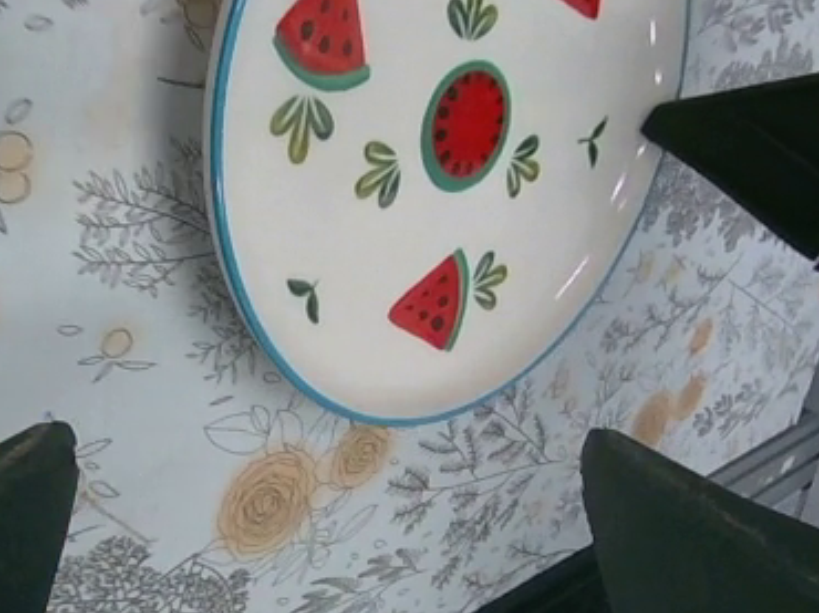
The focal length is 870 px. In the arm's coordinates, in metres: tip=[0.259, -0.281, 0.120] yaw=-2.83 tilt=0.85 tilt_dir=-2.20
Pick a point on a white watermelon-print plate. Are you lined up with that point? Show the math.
White watermelon-print plate: pixel (452, 32)
Going straight down, the gripper lands at: (62, 297)
Offset right in the image ≈ 0.125 m
Offset up in the image ≈ 0.058 m
Image right, in the arm's axes = (cos(yaw), sin(yaw)) = (cos(-2.83), sin(-2.83)) = (-0.952, -0.307)
Image up, in the arm's axes = (-sin(yaw), cos(yaw)) = (0.307, -0.952)
Move = offset right · image right + offset up · image up = 0.125 · (-0.952, -0.307) + 0.058 · (0.307, -0.952) = (-0.101, -0.094) m
Target = tip + move = (0.259, -0.281) + (-0.101, -0.094) = (0.158, -0.375) m
Distance to move = √((-0.101)² + (-0.094)²) = 0.138 m
Lined up (within 0.02 m)? 0.138 ≥ 0.02, so no
